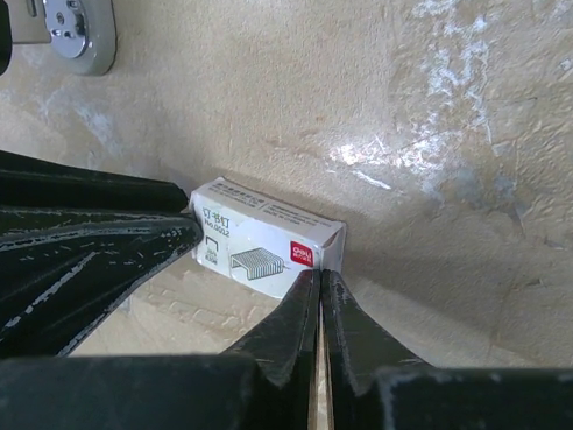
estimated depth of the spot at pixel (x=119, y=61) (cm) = 19
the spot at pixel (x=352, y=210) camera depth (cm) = 15
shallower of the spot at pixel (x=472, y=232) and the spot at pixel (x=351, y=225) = spot at pixel (x=472, y=232)
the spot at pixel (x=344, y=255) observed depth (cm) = 16
